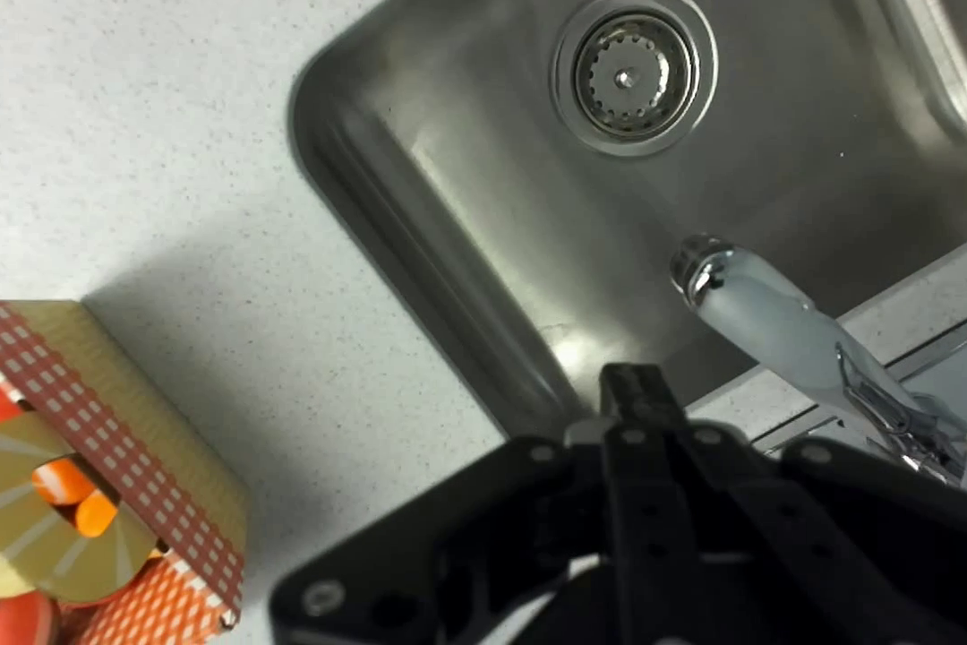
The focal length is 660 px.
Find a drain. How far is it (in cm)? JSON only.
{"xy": [634, 64], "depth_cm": 47.7}
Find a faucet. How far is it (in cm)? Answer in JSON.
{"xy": [741, 296], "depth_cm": 42.4}
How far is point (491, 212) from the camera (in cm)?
48.7
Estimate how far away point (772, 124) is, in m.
0.480
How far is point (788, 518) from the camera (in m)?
0.096
